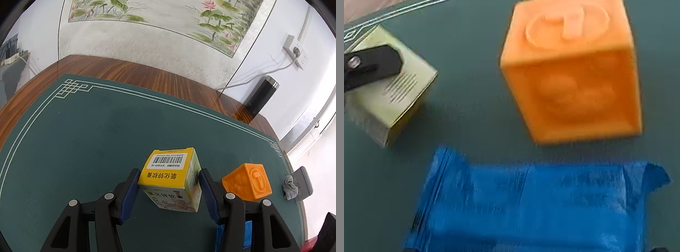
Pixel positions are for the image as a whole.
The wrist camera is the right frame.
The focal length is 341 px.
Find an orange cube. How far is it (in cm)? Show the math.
Position in the image: (574, 67)
Edge pixels: (503, 74), (636, 58)
Size in the image = √((636 − 503)² + (74 − 58)²) = 134 px
True size ≈ 5.4 cm
Depth = focal length × true size / size in the image = 341 × 5.4 / 134 = 13.7 cm
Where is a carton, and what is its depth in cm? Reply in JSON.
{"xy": [392, 94], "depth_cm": 17.1}
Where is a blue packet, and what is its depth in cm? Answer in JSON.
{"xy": [536, 217], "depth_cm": 12.2}
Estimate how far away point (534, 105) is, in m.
0.148
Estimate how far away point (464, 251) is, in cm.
12.5
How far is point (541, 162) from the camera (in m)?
0.164
